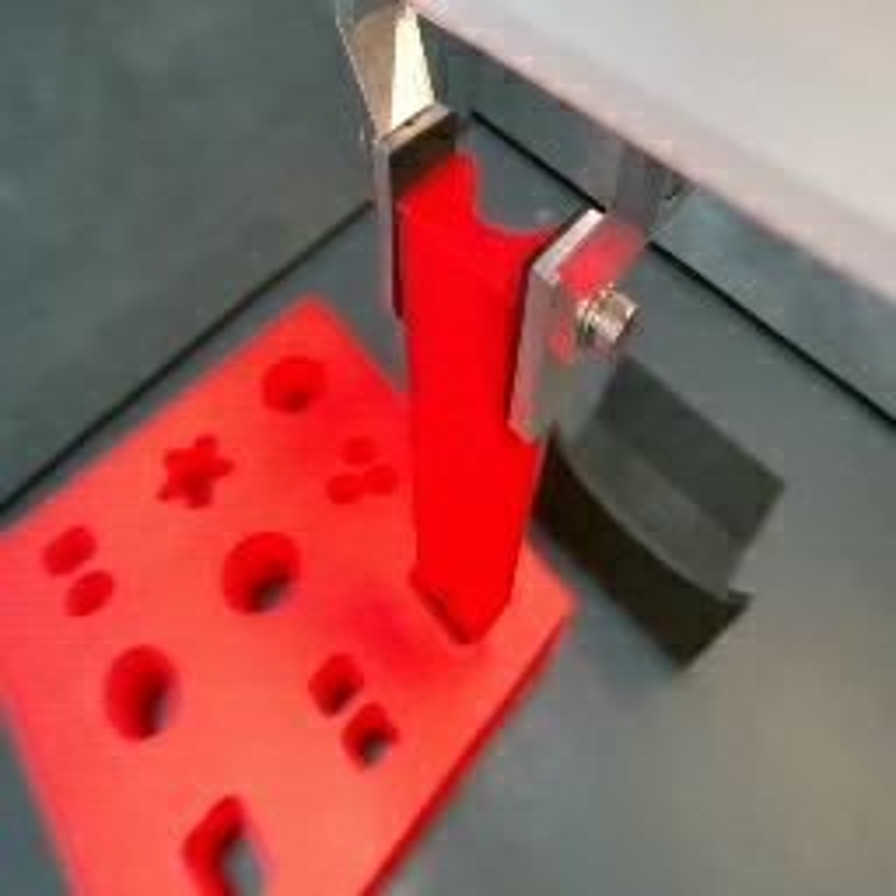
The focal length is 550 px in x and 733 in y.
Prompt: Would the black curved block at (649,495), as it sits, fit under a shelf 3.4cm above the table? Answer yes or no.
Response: No.

